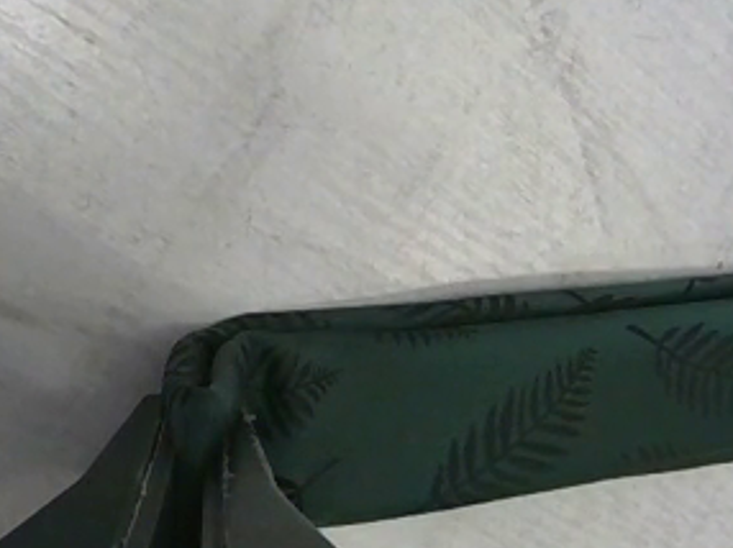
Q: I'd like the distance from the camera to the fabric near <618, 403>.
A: 0.196 m.
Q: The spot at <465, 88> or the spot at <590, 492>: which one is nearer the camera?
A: The spot at <465, 88>.
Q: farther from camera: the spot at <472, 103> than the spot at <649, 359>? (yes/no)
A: No.
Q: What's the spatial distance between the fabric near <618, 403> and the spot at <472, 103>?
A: 0.066 m.
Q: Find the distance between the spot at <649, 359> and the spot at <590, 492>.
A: 0.029 m.
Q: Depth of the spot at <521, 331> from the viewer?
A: 0.181 m.
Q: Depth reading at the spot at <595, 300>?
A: 0.191 m.
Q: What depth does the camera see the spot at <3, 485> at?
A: 0.140 m.
